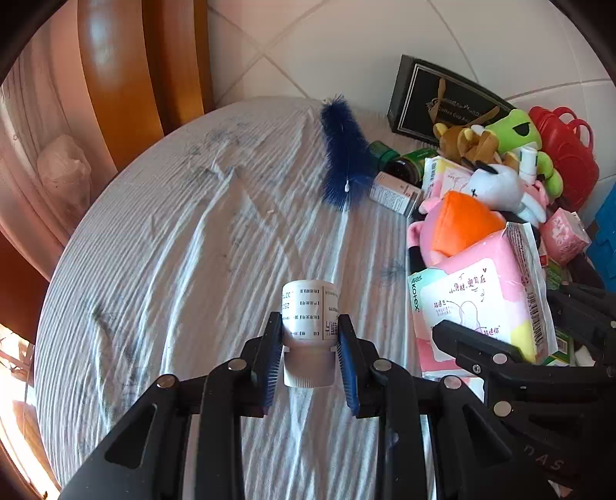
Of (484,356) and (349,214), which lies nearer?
(484,356)

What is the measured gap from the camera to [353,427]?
148 mm

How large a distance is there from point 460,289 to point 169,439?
13.7 cm

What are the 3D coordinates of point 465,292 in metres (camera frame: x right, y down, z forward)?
(0.080, 0.016, 0.100)

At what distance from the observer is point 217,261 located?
0.733 feet

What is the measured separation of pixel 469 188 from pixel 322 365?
0.251 m

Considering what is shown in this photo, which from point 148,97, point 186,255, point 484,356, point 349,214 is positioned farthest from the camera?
point 148,97

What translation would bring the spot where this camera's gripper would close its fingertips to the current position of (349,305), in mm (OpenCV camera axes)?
(38, 5, 77)

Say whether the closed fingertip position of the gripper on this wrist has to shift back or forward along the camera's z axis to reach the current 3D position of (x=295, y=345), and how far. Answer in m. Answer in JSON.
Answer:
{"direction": "back", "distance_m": 0.029}

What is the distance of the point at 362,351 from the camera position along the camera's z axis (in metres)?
0.088

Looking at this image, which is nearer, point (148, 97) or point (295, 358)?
point (295, 358)

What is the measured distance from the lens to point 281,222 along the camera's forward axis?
258 mm

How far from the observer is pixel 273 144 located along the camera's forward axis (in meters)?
0.355

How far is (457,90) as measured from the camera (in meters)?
0.297

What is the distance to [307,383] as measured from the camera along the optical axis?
0.098 metres

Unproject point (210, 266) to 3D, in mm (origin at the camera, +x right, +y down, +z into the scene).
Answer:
(-94, 6, 220)

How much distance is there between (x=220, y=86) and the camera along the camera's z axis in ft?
1.609

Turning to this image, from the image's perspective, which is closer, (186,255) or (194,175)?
(186,255)

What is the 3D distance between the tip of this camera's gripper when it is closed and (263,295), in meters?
0.087

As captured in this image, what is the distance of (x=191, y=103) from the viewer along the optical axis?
444mm

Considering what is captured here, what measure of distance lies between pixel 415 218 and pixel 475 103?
0.335 meters

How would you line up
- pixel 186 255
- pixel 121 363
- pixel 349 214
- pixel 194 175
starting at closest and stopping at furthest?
pixel 121 363
pixel 186 255
pixel 349 214
pixel 194 175

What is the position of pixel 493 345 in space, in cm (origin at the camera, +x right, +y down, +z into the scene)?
(8.2, 3.8, 7.5)

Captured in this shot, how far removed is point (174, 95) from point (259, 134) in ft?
1.043

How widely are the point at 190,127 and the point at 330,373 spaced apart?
516mm

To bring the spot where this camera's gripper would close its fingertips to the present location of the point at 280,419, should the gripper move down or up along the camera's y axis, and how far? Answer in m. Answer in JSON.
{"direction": "down", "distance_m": 0.086}

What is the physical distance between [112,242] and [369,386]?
12.64 inches
